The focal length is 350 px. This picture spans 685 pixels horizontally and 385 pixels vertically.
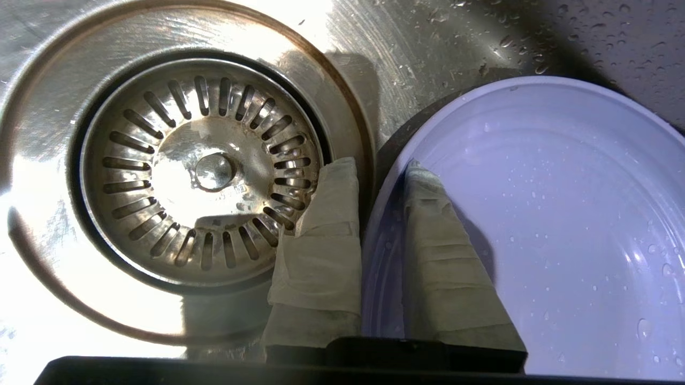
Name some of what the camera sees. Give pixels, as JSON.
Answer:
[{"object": "drain strainer", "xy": [203, 170]}, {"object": "lilac plate", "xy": [534, 214]}]

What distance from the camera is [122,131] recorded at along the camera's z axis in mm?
140
